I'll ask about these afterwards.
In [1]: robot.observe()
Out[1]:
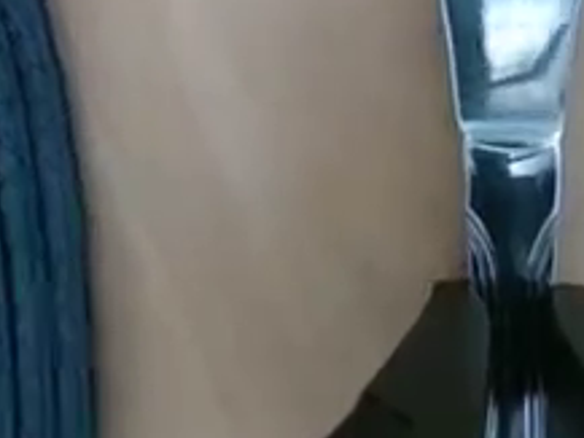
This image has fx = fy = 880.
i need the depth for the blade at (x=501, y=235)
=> 10.3 centimetres
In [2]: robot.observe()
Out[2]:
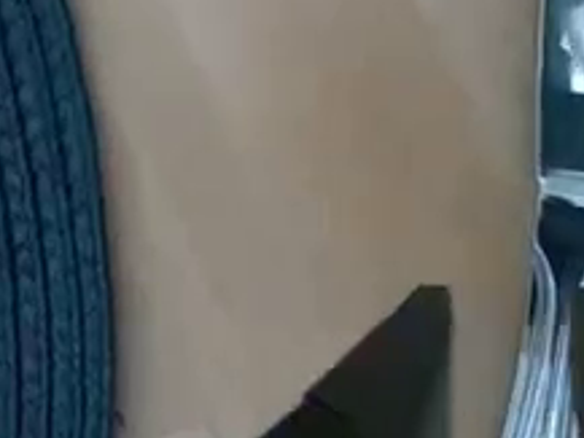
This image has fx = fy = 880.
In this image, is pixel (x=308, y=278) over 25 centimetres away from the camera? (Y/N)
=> N
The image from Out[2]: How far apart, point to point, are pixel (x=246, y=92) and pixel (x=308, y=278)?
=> 2.9 centimetres
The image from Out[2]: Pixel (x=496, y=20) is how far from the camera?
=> 11.6 centimetres
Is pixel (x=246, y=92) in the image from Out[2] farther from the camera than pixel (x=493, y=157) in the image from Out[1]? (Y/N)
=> Y
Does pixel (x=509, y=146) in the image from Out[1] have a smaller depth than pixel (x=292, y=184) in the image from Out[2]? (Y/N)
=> Y
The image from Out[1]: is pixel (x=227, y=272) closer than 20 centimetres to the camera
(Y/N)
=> Y
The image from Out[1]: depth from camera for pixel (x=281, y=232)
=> 11.0 centimetres
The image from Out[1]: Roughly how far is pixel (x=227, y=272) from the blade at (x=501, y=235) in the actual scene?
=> 3.5 centimetres
